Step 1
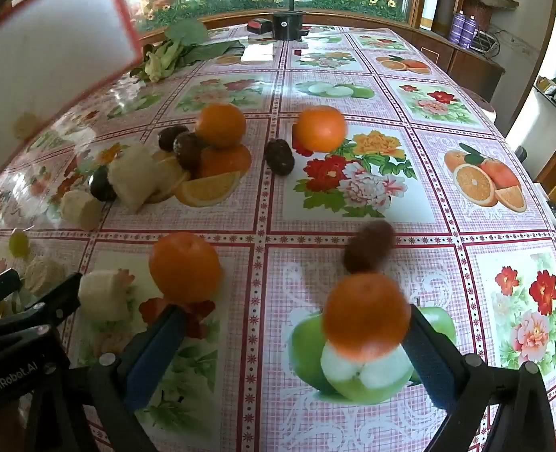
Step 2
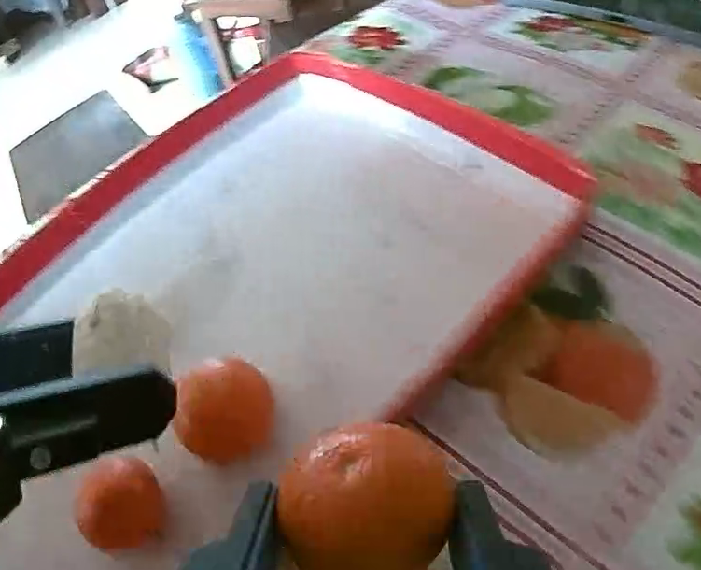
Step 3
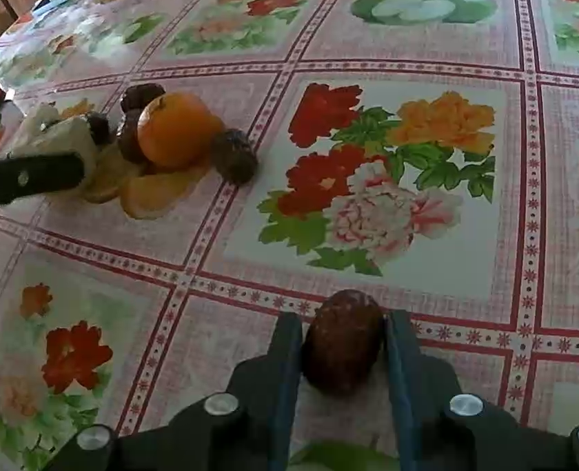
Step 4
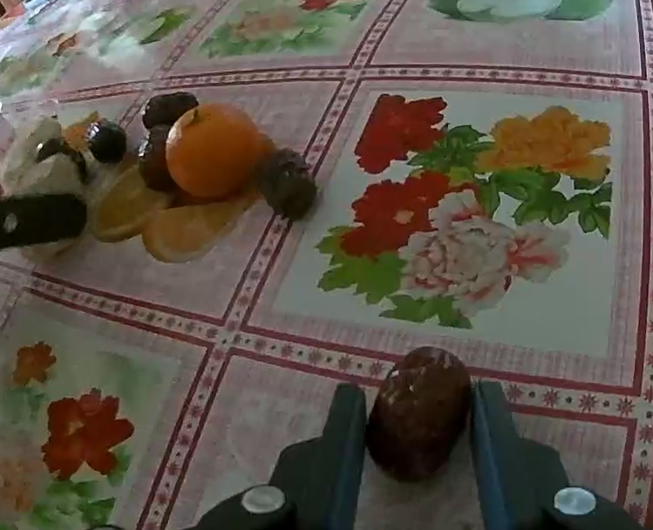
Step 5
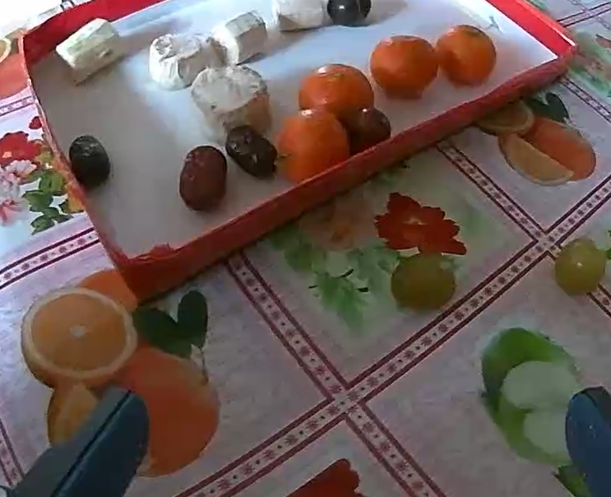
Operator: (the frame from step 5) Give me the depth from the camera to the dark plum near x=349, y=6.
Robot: Close to 28.0 cm.
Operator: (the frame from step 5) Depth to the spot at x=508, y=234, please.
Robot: It's 21.8 cm away.
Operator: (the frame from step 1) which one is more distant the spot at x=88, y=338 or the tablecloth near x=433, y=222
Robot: Farther: the tablecloth near x=433, y=222
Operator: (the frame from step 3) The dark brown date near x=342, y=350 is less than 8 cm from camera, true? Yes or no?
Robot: No
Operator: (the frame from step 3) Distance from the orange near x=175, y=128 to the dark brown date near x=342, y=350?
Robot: They're about 11.8 cm apart.
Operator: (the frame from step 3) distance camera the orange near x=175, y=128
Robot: Depth: 17.3 cm.
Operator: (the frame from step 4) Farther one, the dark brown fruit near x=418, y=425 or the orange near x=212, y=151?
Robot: the orange
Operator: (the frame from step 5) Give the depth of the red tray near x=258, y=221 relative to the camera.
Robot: 19.0 cm from the camera.
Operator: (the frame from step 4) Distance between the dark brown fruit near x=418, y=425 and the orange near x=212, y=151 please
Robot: ~11.8 cm
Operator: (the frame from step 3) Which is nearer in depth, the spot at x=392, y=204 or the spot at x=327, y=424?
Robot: The spot at x=327, y=424 is the nearer one.
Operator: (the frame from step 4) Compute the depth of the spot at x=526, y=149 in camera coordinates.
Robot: The spot at x=526, y=149 sits about 16.3 cm away.
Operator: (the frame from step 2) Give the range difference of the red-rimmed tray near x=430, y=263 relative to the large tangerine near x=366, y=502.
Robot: It's 13.5 cm farther away.
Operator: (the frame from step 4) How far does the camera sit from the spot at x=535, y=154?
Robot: 16.0 cm.
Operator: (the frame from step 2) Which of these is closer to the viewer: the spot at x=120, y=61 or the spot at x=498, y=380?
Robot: The spot at x=498, y=380 is in front.
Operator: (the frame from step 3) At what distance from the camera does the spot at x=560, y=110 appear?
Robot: Maybe 14.2 cm.
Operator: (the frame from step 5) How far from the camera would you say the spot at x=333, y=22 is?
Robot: Roughly 29.7 cm from the viewpoint.
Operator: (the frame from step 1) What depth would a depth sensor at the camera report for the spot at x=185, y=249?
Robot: About 10.3 cm from the camera.
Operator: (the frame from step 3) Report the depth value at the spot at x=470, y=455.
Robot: Looks like 6.3 cm.
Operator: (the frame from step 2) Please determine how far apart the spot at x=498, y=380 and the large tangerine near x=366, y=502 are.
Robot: Close to 11.2 cm.
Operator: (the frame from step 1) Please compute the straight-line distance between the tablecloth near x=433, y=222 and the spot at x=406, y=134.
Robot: They're about 9.2 cm apart.
